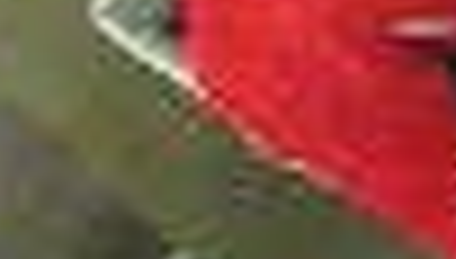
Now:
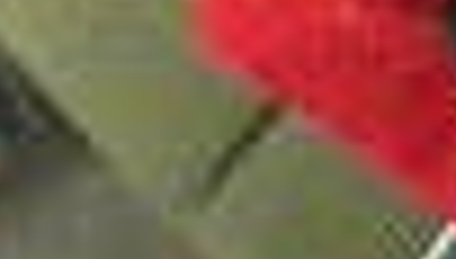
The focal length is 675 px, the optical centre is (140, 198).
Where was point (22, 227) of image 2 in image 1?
out of view
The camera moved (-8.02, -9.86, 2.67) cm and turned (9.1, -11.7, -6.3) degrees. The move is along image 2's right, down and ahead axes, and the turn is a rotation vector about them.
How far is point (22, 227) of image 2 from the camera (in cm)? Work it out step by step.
Match in image 1: out of view, so can't triangulate
Depth by eye ≈ 127.6 cm
